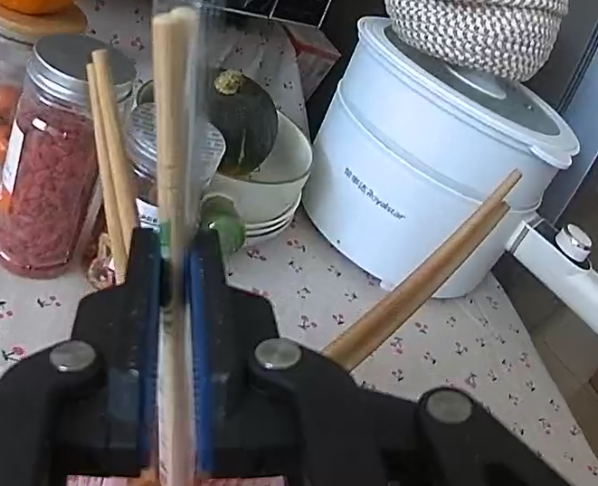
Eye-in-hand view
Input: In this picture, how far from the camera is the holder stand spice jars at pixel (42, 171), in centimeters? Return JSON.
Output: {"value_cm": 27.2}
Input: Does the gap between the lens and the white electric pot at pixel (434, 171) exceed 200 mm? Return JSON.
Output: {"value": true}
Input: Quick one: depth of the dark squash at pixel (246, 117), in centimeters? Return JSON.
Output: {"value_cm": 40.0}
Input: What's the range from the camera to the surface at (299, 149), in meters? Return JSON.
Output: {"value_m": 0.456}
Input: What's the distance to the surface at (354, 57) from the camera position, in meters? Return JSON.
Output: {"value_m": 0.456}
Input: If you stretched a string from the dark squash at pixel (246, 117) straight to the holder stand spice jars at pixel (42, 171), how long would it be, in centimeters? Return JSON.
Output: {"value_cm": 17.1}
